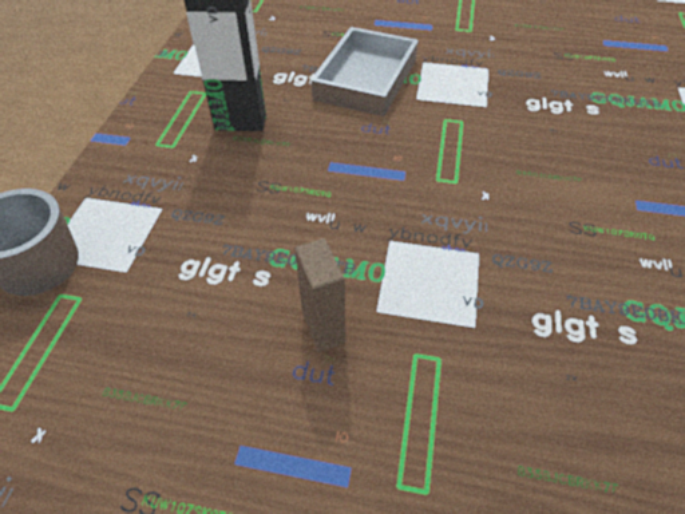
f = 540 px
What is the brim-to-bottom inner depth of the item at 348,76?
16 mm
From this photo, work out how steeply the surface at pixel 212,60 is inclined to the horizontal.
90 degrees
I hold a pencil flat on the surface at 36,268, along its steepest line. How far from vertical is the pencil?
4 degrees
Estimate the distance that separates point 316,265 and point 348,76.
259 mm
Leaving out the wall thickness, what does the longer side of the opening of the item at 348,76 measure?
83 mm
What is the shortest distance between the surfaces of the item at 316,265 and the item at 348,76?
187 mm
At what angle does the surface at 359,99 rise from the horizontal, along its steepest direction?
90 degrees
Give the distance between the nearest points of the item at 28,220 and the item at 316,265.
146 mm
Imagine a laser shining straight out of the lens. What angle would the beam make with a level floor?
51 degrees
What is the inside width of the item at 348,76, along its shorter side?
56 mm
